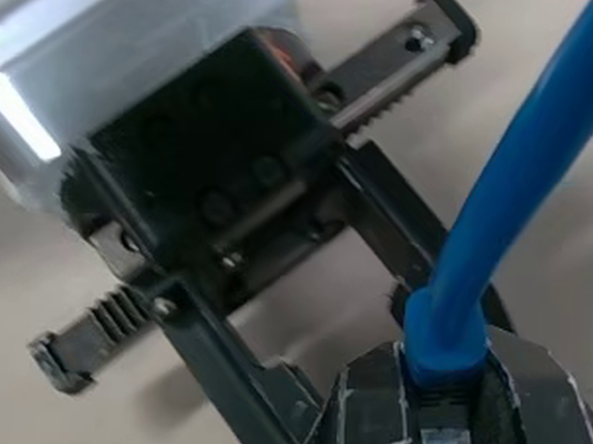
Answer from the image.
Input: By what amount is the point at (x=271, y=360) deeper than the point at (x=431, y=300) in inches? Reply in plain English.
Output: Taking the point at (x=431, y=300) as the reference, the point at (x=271, y=360) is farther away by 4 in.
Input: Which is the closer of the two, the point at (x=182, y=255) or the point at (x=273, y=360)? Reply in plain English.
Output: Looking at the point at (x=182, y=255) and the point at (x=273, y=360), the camera sits closer to the point at (x=182, y=255).
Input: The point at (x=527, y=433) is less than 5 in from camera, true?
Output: Yes.
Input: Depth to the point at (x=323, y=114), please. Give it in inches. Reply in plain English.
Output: The point at (x=323, y=114) appears at a camera distance of 5 in.
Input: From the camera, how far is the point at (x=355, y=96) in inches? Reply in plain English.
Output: The point at (x=355, y=96) lies at roughly 5 in from the camera.
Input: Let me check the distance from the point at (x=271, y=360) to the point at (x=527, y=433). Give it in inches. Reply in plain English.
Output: The distance from the point at (x=271, y=360) to the point at (x=527, y=433) is 4 in.
